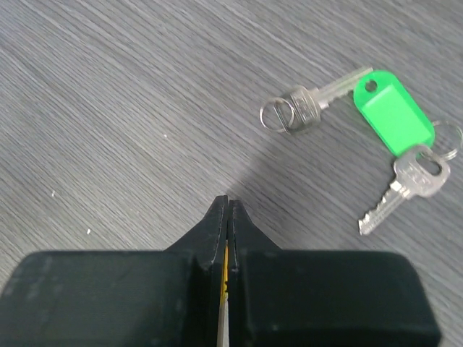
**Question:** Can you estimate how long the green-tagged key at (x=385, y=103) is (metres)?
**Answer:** 0.042

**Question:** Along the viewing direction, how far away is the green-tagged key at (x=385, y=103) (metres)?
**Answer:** 0.138

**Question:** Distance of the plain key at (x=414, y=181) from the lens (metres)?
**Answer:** 0.139

